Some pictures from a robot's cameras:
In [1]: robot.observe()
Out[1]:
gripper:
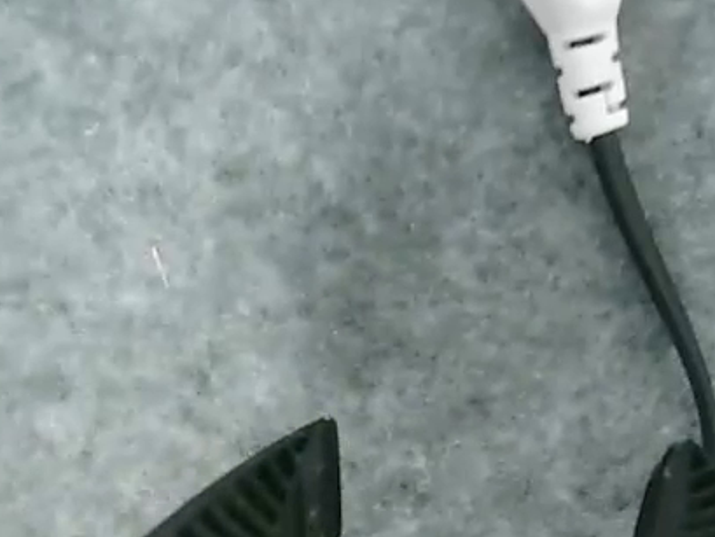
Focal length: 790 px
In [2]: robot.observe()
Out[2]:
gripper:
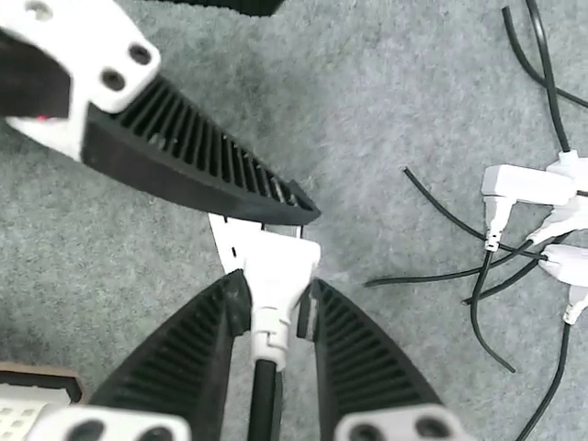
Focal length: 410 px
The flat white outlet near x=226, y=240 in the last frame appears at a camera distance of 244 mm.
